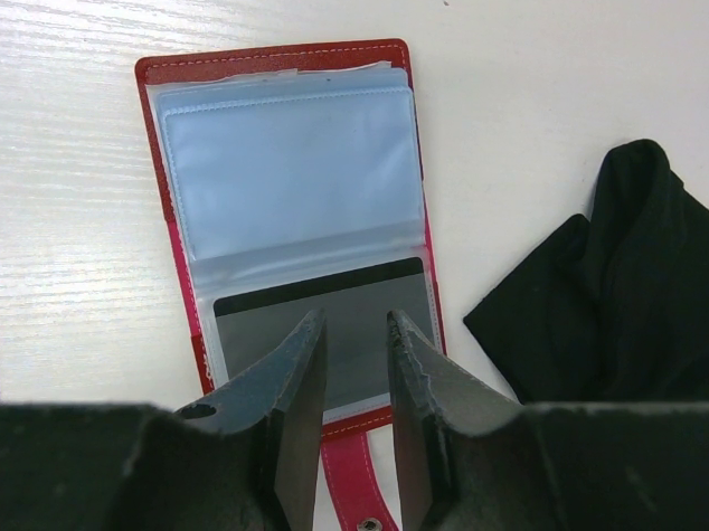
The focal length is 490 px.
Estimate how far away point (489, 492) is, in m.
0.05
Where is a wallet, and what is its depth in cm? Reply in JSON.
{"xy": [282, 122], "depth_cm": 17.8}
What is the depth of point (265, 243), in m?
0.18
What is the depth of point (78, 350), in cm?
17.5
